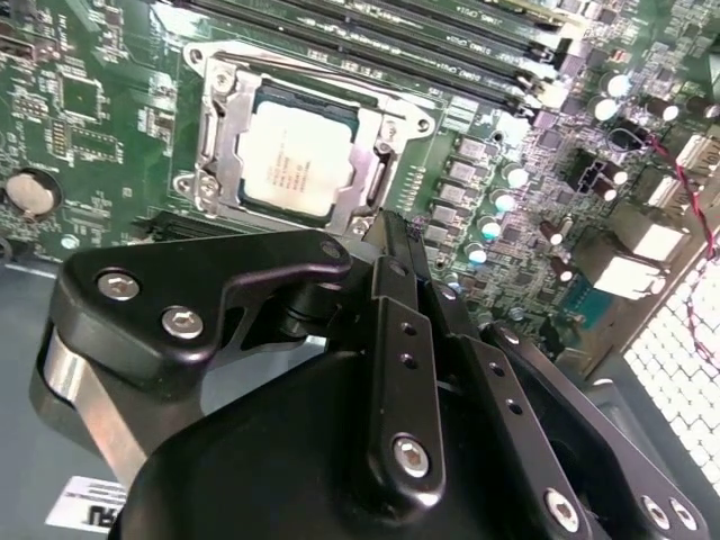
[request] Estimate how far from the lens the surface at [141, 98] is.
[A] 0.182m
[B] 0.121m
[reply] A
[request] Tell me the distance between the camera and the surface at [549, 514].
[A] 0.089m
[B] 0.126m
[C] 0.063m
[D] 0.044m
[reply] C
[request] Looking at this photo, what's the depth of the cpu cover @ [221, 126]?
[A] 0.181m
[B] 0.105m
[reply] A
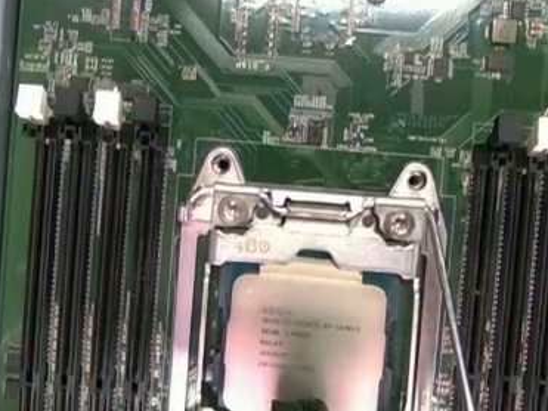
[request] Estimate how far from the lens the cpu cover @ [305, 252] is.
[A] 0.059m
[B] 0.162m
[C] 0.082m
[D] 0.116m
[reply] B
[request] Tell me the distance between the camera and the surface at [300, 281].
[A] 0.096m
[B] 0.161m
[reply] B
[request] Looking at this photo, what's the depth of the surface at [213, 241]?
[A] 0.164m
[B] 0.303m
[reply] A
